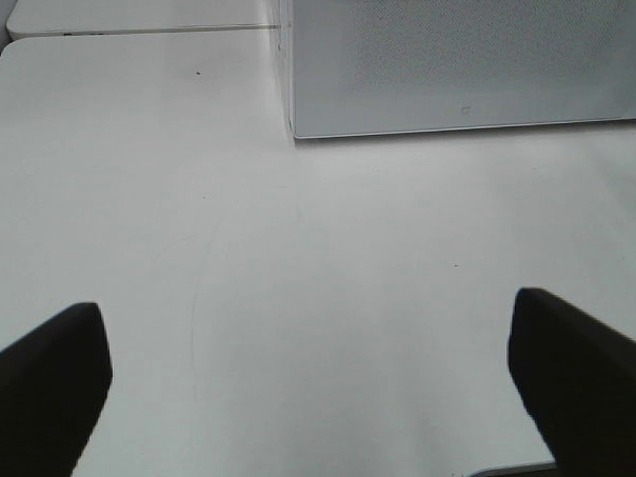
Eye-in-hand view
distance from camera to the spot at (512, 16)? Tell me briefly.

43.9 centimetres from the camera.

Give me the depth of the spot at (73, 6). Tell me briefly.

About 70.0 centimetres.

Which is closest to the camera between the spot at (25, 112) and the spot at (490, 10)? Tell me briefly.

The spot at (490, 10), it seems.

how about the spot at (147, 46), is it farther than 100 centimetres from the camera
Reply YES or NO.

NO.

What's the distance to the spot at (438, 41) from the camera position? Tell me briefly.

The spot at (438, 41) sits about 44.9 centimetres away.

